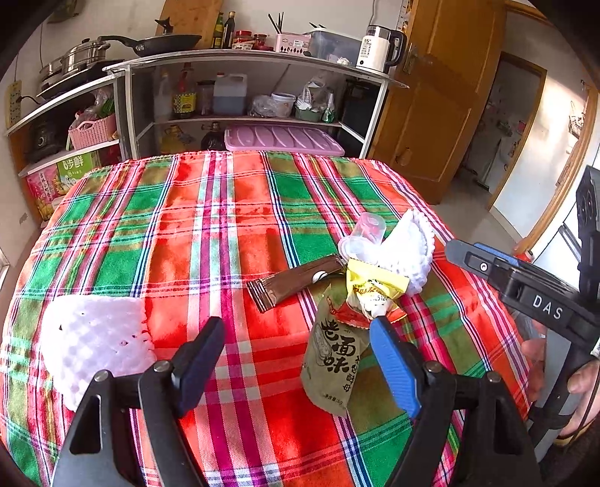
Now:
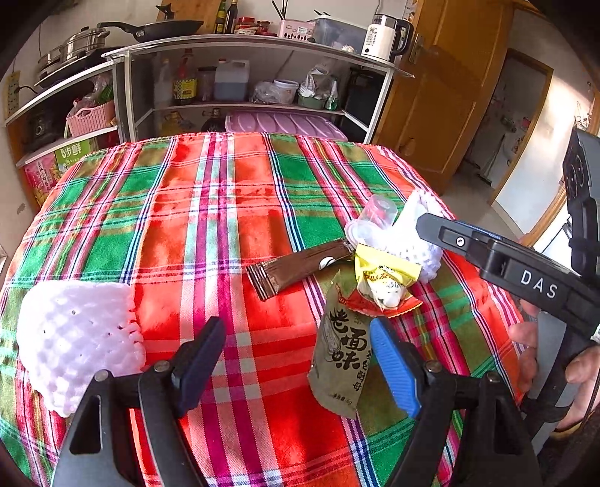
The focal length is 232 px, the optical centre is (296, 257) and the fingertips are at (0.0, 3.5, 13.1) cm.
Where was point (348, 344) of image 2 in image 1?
[339, 350]
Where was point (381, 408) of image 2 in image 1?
[371, 408]
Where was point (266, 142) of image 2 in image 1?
[263, 161]
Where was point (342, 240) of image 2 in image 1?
[335, 255]
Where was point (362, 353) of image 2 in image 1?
[351, 358]
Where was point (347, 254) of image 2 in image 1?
[339, 268]
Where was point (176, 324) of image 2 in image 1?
[183, 334]
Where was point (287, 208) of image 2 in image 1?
[283, 227]
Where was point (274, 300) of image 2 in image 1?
[272, 312]
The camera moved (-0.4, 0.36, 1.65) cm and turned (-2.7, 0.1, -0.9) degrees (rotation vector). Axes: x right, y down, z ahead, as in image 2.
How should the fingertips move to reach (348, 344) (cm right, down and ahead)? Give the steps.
In image 1: (339, 350)
Lens distortion: small
Without the rotation = (339, 350) rotated by (2.7, -0.1, 0.9) degrees = (336, 338)
Shift in x = 336 - 348 = -12 px
Pixels from centre = 336 - 296 = 40 px
Depth = (focal length * move right - pixels from centre * move ahead) / shift = (232 * (-0.4) - 40 * 1.65) / (-12) = (-92.8 - 66) / (-12) = -158.8 / (-12) = 13.2 cm
Right of the camera ≈ 3.2 cm
Down from the camera ≈ 5.3 cm
Offset = (right, down, depth) - fingertips = (3.2, 5.3, 13.2) - (0.0, 3.5, 13.1) = (3.2, 1.8, 0.1) cm
Is that point where the fingertips would close? maybe
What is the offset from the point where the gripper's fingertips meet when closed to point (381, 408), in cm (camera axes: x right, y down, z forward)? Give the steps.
In image 1: (371, 408)
Lens distortion: too large to triangulate
Estimated depth ≈ 11.2 cm
Right of the camera ≈ 5.1 cm
Down from the camera ≈ 9.1 cm
Offset = (right, down, depth) - fingertips = (5.1, 9.1, 11.2) - (0.0, 3.5, 13.1) = (5.1, 5.6, -1.9) cm
Is that point where the fingertips would close? no
